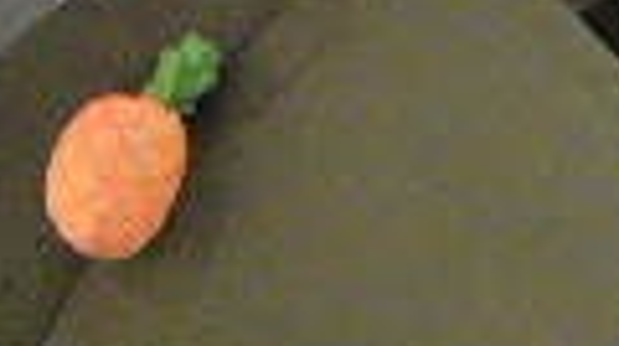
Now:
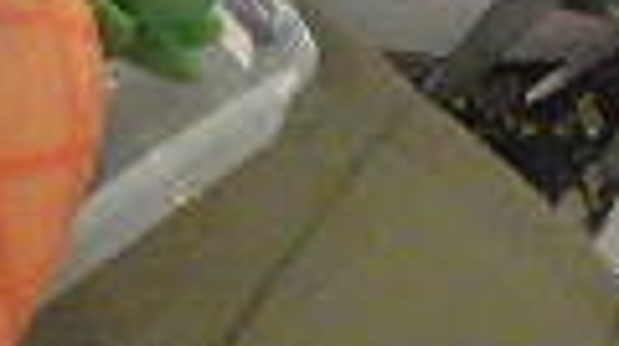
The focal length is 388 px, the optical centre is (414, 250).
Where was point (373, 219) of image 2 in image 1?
[363, 10]
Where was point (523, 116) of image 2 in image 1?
hidden
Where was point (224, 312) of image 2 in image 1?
hidden
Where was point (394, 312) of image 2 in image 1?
[397, 134]
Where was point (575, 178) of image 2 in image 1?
hidden
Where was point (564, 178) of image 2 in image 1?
hidden
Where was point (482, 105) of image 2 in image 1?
hidden
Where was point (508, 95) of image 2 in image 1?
hidden
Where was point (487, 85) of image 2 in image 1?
hidden
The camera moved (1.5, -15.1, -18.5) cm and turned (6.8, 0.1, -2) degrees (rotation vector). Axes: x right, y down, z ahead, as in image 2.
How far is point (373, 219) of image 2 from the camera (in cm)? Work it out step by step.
In image 1: (363, 10)
Lens distortion: too large to triangulate
Depth by eye ≈ 55.5 cm
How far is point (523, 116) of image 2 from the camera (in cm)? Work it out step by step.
In image 1: hidden, so can't triangulate
Depth by eye ≈ 576.7 cm
